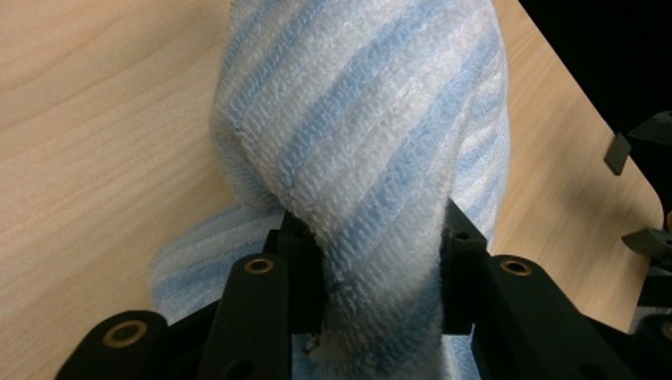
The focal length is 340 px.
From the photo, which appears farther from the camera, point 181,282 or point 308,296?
point 181,282

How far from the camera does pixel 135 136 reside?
0.157 meters

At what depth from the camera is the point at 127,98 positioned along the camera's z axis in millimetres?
159

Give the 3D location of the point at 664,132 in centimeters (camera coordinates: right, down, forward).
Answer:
(21.7, -3.8, 22.4)

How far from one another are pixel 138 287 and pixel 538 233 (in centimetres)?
26.0

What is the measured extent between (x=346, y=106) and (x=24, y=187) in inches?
5.51

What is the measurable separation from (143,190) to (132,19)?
0.088 m

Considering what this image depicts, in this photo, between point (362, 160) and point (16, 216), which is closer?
point (362, 160)

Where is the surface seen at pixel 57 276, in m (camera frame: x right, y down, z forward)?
(-0.108, 0.034, 0.133)

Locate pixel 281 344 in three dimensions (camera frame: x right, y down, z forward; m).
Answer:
(-0.008, 0.023, 0.051)

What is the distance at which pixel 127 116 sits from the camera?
15.7 centimetres

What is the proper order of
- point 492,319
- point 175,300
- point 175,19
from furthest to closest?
point 175,19, point 175,300, point 492,319

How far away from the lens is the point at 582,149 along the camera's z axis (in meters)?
0.305

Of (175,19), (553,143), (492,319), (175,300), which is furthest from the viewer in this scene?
(553,143)

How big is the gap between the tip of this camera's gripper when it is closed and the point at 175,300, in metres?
0.073

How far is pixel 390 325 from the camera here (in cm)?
7.3

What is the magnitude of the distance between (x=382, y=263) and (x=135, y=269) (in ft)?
0.391

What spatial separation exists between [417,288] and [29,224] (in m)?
0.150

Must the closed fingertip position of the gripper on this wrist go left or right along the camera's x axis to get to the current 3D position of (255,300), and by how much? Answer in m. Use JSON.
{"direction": "left", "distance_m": 0.025}

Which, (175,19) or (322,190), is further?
(175,19)

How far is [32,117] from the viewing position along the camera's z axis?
142 millimetres

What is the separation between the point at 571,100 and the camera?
317 mm

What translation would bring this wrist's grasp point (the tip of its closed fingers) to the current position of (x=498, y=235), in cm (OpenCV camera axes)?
(10.3, 2.5, 12.5)

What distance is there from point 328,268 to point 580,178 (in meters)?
0.307

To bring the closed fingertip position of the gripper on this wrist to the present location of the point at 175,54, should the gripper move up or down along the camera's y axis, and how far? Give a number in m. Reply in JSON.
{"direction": "up", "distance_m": 0.075}

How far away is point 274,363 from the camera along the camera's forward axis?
1.87 inches

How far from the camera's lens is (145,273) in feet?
0.474
